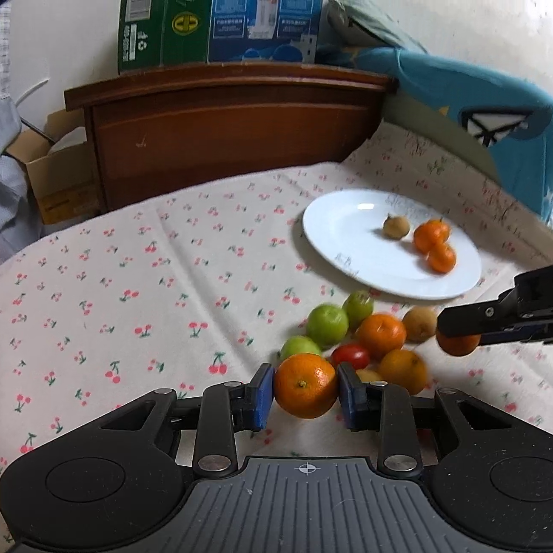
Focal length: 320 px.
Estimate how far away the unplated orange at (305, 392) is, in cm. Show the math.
Physical span ≈ 3.0 cm
Edge pixels: (305, 353), (305, 418)
Apparent span = 418 - 353 = 65 px
Distance = focal length * physical span / apparent span = 320 * 3.0 / 65 = 14.8 cm
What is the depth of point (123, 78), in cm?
25.9
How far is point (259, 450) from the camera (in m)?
0.166
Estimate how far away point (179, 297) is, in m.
0.246
